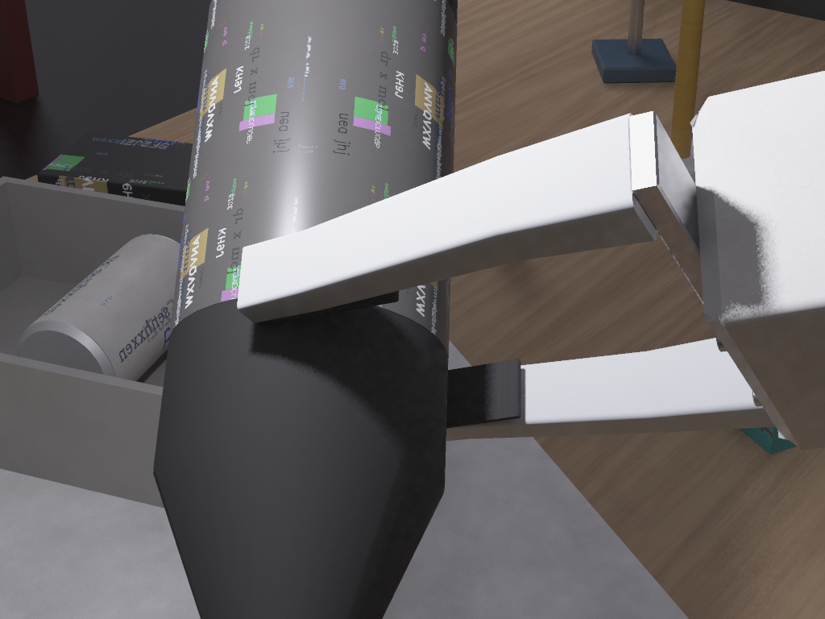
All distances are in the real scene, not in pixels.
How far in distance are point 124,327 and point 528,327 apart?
10.43 inches

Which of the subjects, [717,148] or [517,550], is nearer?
[717,148]

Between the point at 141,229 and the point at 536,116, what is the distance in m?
0.434

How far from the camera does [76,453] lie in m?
0.773

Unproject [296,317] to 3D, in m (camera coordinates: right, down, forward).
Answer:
(-0.028, 0.002, 0.343)

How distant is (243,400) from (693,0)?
79.8 centimetres

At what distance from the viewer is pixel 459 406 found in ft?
1.324

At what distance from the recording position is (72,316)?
2.662 ft

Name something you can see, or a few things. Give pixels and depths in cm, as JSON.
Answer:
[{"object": "can", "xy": [112, 313], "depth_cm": 82.4}]

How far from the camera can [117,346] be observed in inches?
32.10

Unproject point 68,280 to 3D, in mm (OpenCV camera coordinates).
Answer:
(-238, -20, 977)

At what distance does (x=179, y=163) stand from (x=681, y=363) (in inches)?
25.94

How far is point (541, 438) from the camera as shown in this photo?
0.822 meters

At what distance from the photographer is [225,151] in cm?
38.0

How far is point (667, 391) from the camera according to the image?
1.274ft

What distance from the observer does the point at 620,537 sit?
2.442 feet

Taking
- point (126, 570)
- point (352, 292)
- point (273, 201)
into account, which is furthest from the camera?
point (126, 570)

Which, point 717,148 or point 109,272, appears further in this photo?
point 109,272
